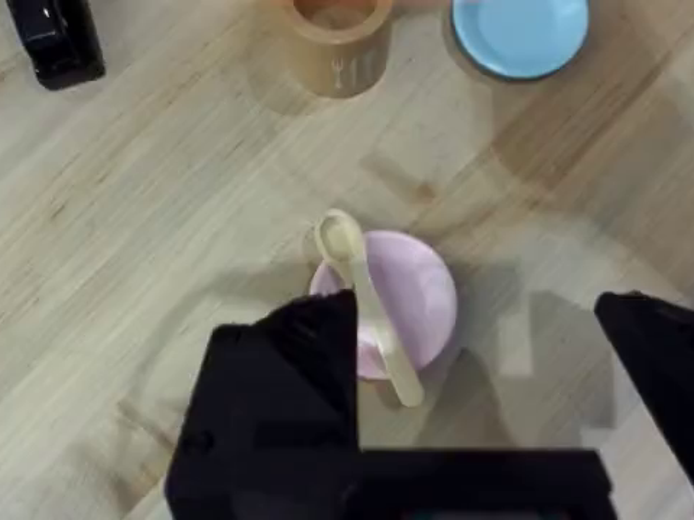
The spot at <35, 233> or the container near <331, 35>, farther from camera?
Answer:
The spot at <35, 233>
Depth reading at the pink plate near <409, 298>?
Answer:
About 28.8cm
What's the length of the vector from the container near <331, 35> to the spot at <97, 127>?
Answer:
About 14.8cm
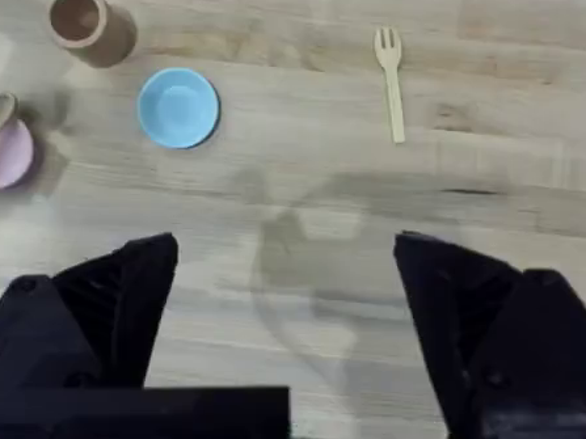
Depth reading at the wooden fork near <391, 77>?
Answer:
About 47.5cm
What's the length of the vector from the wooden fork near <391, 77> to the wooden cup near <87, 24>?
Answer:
About 30.0cm
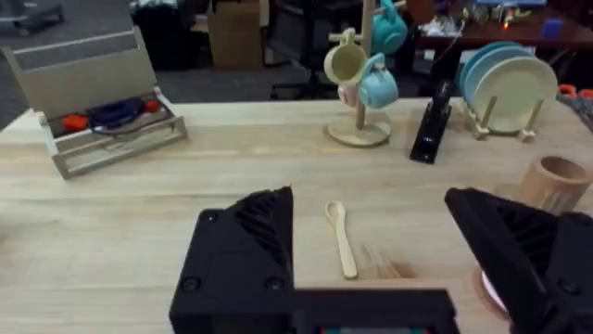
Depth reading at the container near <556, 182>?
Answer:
About 37.0cm
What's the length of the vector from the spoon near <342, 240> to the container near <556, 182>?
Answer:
About 24.3cm
